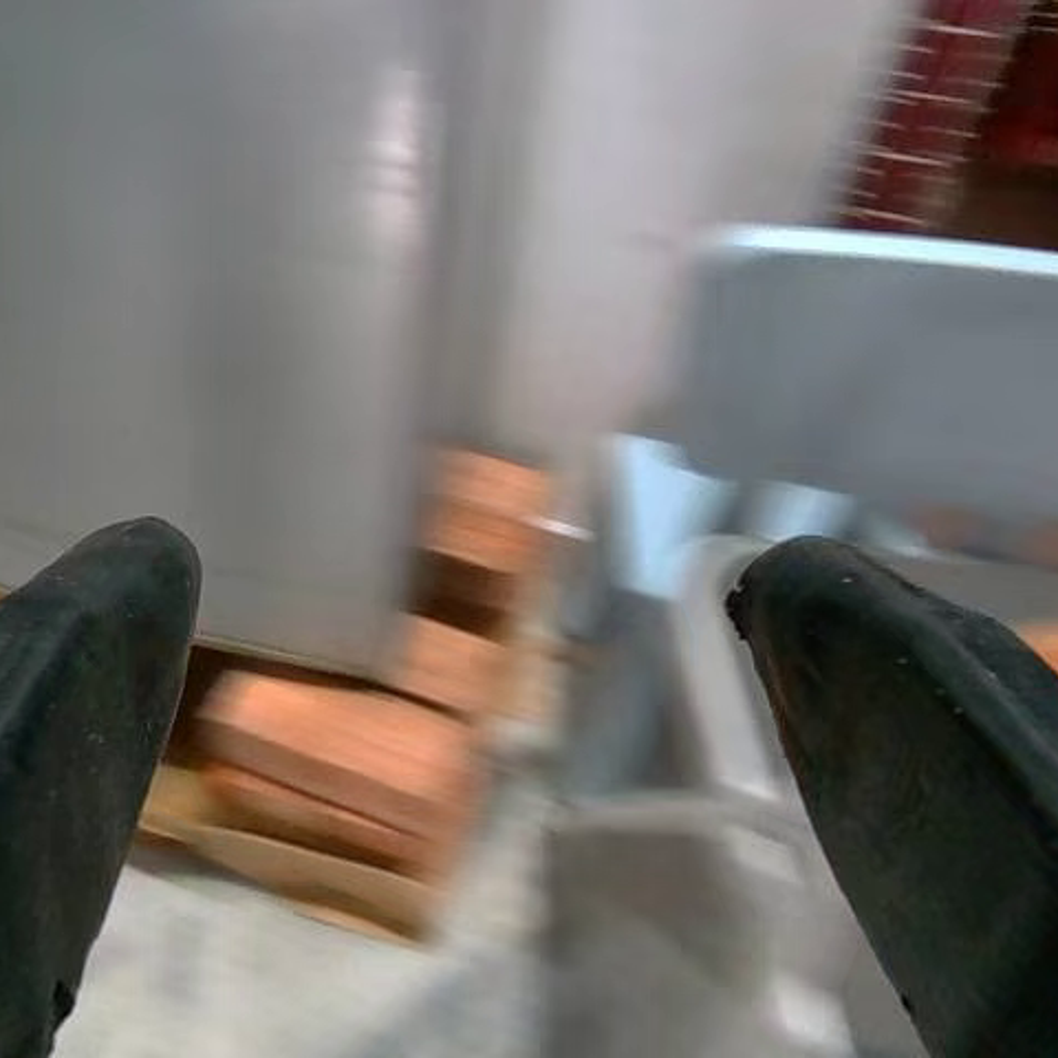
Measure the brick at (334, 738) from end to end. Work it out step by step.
Real size: about 24.3 cm
Edges: (214, 693), (463, 788)
Apparent size = sqrt((463 - 214)^2 + (788 - 693)^2) = 267 px
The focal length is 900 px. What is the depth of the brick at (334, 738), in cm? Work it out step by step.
Depth = focal length * real size / apparent size = 900 * 24.3 / 267 = 81.9 cm
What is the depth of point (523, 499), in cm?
103.3
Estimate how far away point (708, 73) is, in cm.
84.2
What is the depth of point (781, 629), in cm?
9.2
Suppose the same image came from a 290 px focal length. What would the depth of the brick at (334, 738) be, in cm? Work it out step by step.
Depth = focal length * real size / apparent size = 290 * 24.3 / 267 = 26.4 cm
